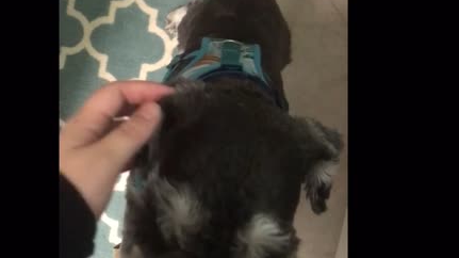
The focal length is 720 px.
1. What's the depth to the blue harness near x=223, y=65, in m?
1.011 metres
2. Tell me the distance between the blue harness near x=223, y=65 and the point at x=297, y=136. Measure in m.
0.179 metres
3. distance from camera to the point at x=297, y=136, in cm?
88.9 centimetres
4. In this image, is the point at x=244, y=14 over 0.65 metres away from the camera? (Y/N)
Y
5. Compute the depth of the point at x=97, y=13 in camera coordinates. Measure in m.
1.270 metres
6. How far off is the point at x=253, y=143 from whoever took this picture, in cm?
83.7 centimetres
